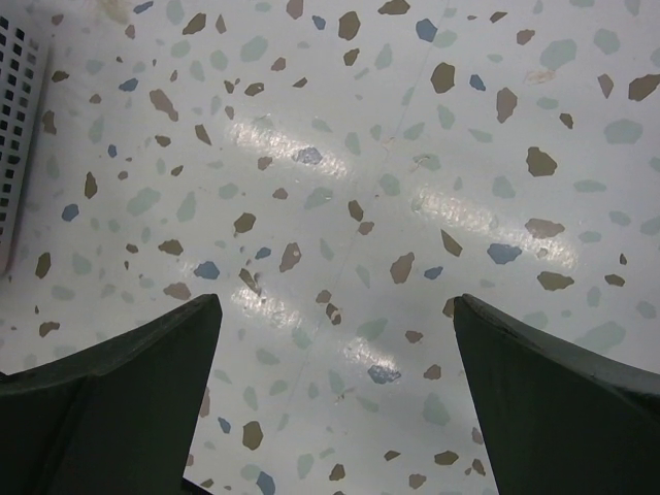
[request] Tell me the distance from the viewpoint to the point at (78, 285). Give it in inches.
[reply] 11.7 in
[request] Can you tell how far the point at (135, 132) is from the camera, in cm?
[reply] 29.1 cm
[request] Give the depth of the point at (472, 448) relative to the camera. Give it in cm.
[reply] 23.9 cm
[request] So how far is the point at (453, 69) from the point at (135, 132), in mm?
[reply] 223 mm
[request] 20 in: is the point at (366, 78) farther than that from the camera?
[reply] no
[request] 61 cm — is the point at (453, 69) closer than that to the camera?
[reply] yes
